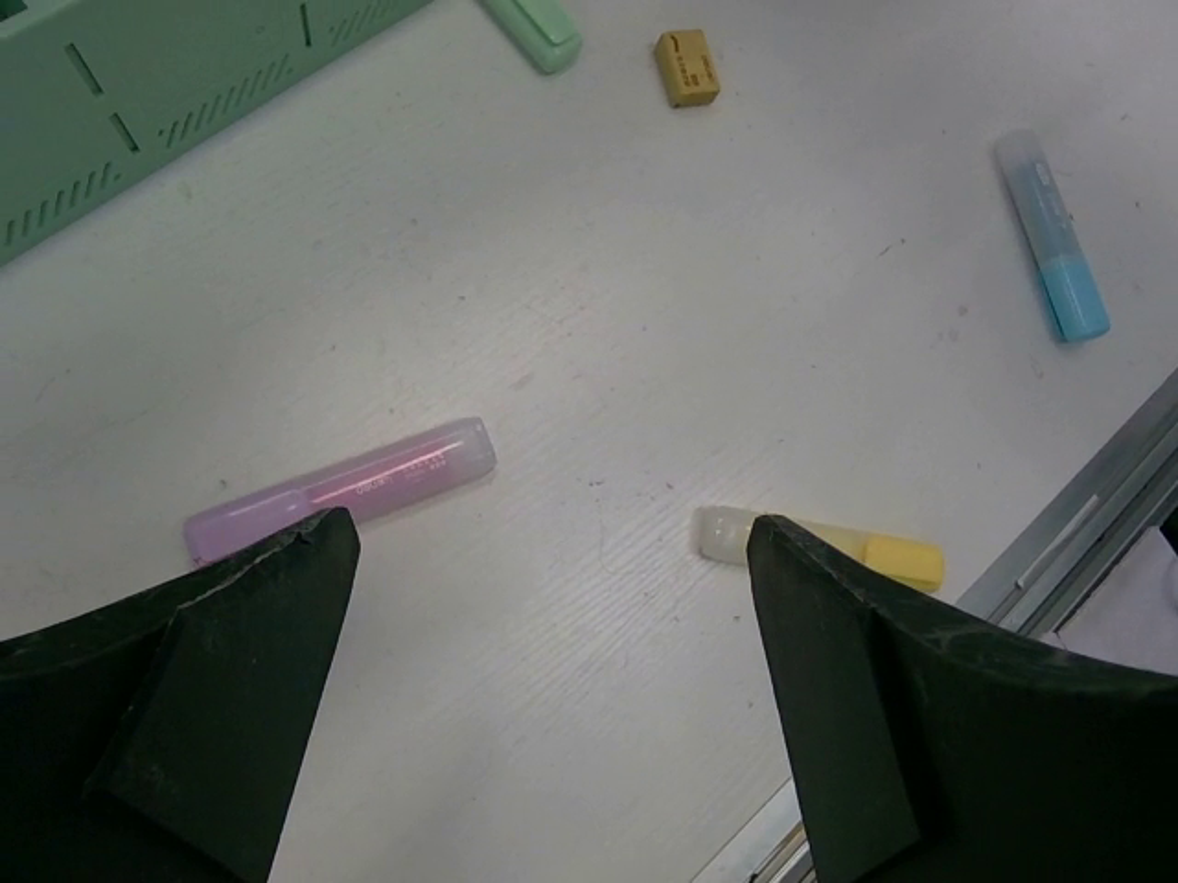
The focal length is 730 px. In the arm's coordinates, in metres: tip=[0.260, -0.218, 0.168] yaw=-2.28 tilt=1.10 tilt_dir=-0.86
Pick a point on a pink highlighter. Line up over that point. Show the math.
Pink highlighter: pixel (341, 490)
Going straight down, the gripper lands at: (464, 559)
Error right in the picture ≈ -0.048 m
Error up in the picture ≈ 0.024 m
Picture right, in the arm's axes = (cos(yaw), sin(yaw)) = (cos(-2.28), sin(-2.28)) = (-0.651, -0.759)
Picture up, in the arm's axes = (-sin(yaw), cos(yaw)) = (0.759, -0.651)
Move = error right × picture right + error up × picture up = -0.048 × (-0.651, -0.759) + 0.024 × (0.759, -0.651) = (0.049, 0.021) m
New position = tip + move = (0.260, -0.218) + (0.049, 0.021) = (0.309, -0.197) m
Distance to move = √(0.049² + 0.021²) = 0.053 m
Lined up before the move (within 0.02 m)? 0.053 ≥ 0.02, so no
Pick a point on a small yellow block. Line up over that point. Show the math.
Small yellow block: pixel (683, 67)
Going straight down, the gripper lands at: (464, 559)
Error right in the picture ≈ 0.093 m
Error up in the picture ≈ 0.228 m
Picture right, in the arm's axes = (cos(yaw), sin(yaw)) = (cos(-2.28), sin(-2.28)) = (-0.651, -0.759)
Picture up, in the arm's axes = (-sin(yaw), cos(yaw)) = (0.759, -0.651)
Move = error right × picture right + error up × picture up = 0.093 × (-0.651, -0.759) + 0.228 × (0.759, -0.651) = (0.113, -0.219) m
New position = tip + move = (0.260, -0.218) + (0.113, -0.219) = (0.373, -0.437) m
Distance to move = √(0.113² + (-0.219)²) = 0.246 m
Lined up before the move (within 0.02 m)? 0.246 ≥ 0.02, so no
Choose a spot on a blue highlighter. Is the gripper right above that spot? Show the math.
Blue highlighter: pixel (1053, 240)
Going straight down, the gripper lands at: (464, 559)
Error right in the picture ≈ 0.300 m
Error up in the picture ≈ 0.168 m
Picture right, in the arm's axes = (cos(yaw), sin(yaw)) = (cos(-2.28), sin(-2.28)) = (-0.651, -0.759)
Picture up, in the arm's axes = (-sin(yaw), cos(yaw)) = (0.759, -0.651)
Move = error right × picture right + error up × picture up = 0.300 × (-0.651, -0.759) + 0.168 × (0.759, -0.651) = (-0.068, -0.337) m
New position = tip + move = (0.260, -0.218) + (-0.068, -0.337) = (0.192, -0.555) m
Distance to move = √((-0.068)² + (-0.337)²) = 0.344 m
Lined up (within 0.02 m)? 0.344 ≥ 0.02, so no
